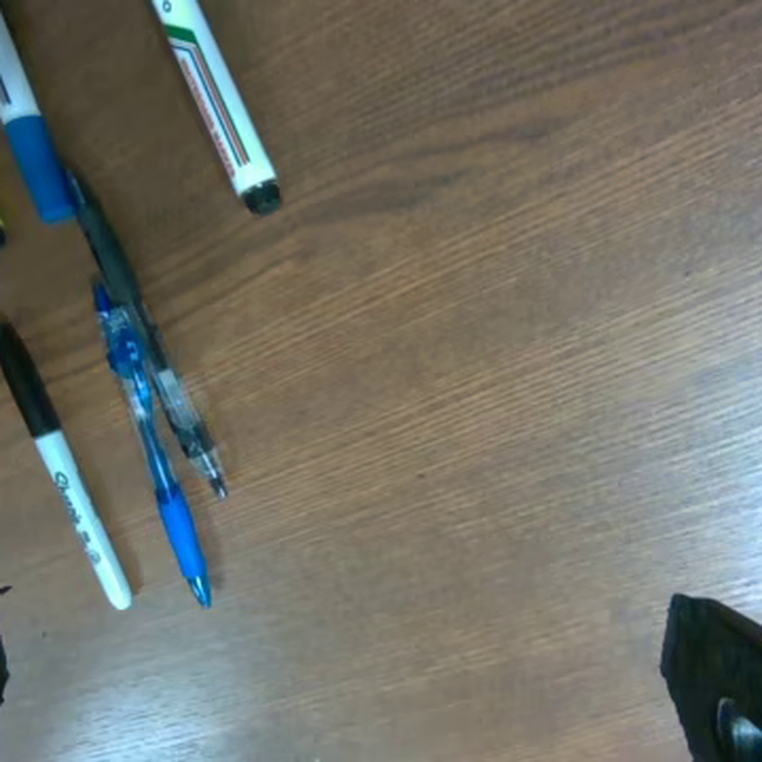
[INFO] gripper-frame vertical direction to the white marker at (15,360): down
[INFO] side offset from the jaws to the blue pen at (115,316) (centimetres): 9.3 left
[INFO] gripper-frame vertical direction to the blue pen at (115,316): down
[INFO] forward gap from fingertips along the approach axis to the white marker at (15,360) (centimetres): 19.8
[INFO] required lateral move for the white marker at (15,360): left
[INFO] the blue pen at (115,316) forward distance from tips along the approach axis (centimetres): 19.0
